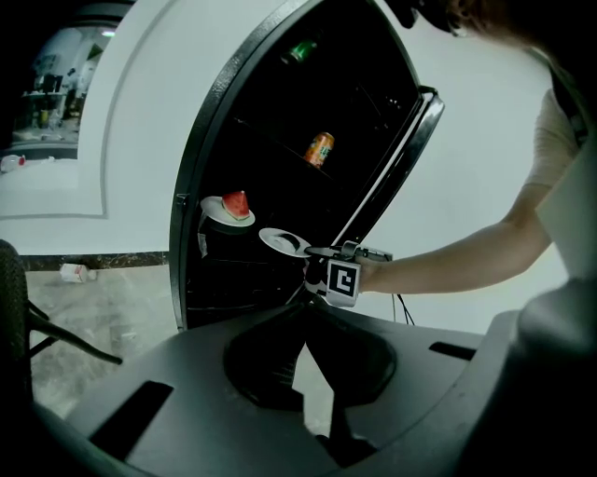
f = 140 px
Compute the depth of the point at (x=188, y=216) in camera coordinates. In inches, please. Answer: Looks like 6.9 in.
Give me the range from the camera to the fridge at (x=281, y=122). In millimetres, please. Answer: Around 334 mm.
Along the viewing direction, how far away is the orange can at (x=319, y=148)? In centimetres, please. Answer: 35.4 cm, roughly.
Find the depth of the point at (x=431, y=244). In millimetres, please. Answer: I'd estimate 491 mm.
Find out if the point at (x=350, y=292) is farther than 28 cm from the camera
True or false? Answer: False.
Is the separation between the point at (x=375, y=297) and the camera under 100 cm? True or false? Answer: True.
